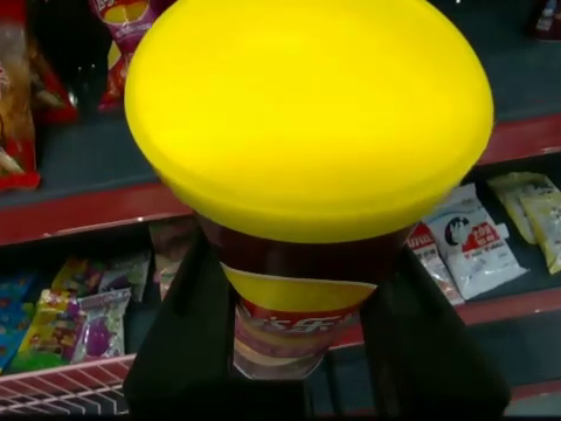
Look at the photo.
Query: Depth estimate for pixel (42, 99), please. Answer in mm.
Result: 504 mm
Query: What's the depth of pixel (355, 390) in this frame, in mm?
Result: 981 mm
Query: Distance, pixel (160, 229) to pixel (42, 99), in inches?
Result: 15.7 in
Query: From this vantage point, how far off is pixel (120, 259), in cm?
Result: 83.1 cm
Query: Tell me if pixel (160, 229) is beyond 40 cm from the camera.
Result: Yes
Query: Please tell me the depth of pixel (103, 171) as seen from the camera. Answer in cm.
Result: 41.4 cm
